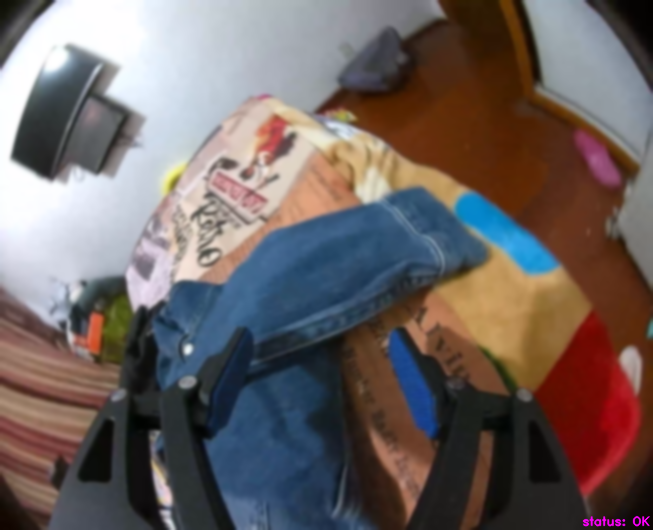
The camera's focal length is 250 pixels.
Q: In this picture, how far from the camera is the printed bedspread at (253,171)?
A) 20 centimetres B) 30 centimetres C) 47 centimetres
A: C) 47 centimetres
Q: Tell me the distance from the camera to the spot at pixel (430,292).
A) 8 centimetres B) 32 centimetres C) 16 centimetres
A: C) 16 centimetres
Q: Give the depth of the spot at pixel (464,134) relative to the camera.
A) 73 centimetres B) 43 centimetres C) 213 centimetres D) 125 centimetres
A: A) 73 centimetres
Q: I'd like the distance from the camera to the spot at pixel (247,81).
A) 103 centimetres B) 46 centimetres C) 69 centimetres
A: A) 103 centimetres
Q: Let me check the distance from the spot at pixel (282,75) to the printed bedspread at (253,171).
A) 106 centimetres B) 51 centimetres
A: A) 106 centimetres
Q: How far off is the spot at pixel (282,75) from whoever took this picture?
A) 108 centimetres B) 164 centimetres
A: A) 108 centimetres
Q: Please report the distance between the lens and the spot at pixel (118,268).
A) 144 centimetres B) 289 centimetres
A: A) 144 centimetres
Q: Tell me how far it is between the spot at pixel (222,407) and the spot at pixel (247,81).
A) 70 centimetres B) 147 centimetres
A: B) 147 centimetres
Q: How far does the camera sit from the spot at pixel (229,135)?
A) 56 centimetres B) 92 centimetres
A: A) 56 centimetres
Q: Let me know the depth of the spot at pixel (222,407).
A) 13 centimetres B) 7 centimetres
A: B) 7 centimetres
